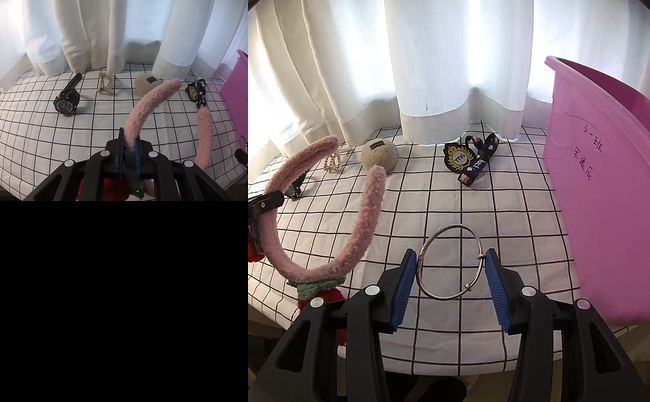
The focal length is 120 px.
Query: Looking at this photo, what's the depth of the beige fuzzy clip at (146, 86), in millimetres? Format: JSON
Result: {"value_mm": 268}
Query: Tell me whether the checked cloth at (35, 136) is closer to the camera than the fuzzy pink headband at (144, 106). Format: JSON
Result: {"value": false}
Query: Tell me the distance from the camera to the spot at (169, 119). [millimetres] Format: JSON
Result: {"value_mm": 259}
Query: Camera distance of the spot at (190, 131), in millimetres? Format: JSON
Result: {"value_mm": 241}
Query: What is the distance between the camera and the black watch at (66, 103), in millimetres? Format: JSON
Result: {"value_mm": 232}
Query: Depth difference? the spot at (52, 113) vs. the spot at (166, 172). [millimetres] Format: JSON
Result: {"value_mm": 197}
